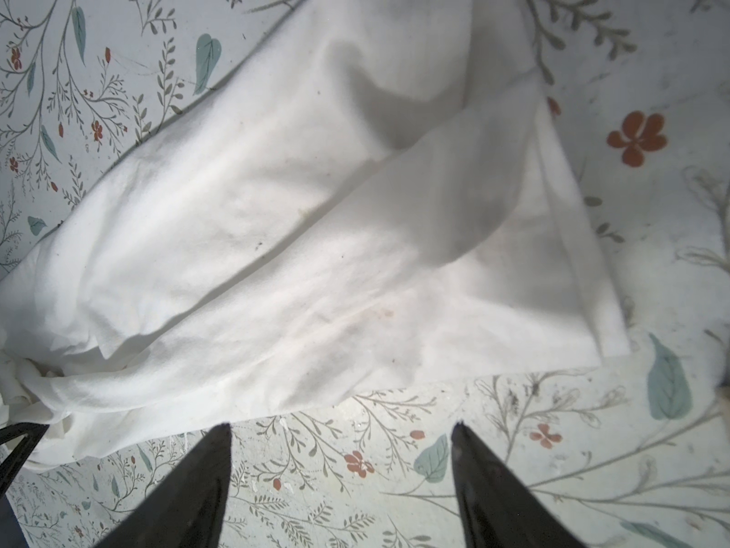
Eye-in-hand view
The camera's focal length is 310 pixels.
1. Guess how far the point at (x=606, y=419) is from the lens. Give it in centimetres. Return JSON.
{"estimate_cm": 14.4}
2. I'd like the distance from the camera to the point at (x=342, y=39). Give it in centimetres. Return JSON.
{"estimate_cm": 13.7}
3. distance from camera to the point at (x=15, y=507), in centimetres? Return JSON.
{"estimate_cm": 49.7}
4. Compare the point at (x=651, y=433) with the point at (x=75, y=138): which one is closer to the camera? Return JSON.
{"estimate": "point at (x=651, y=433)"}
5. In this picture, how far from the camera is the point at (x=211, y=463), in centimetres? Return JSON.
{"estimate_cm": 7.8}
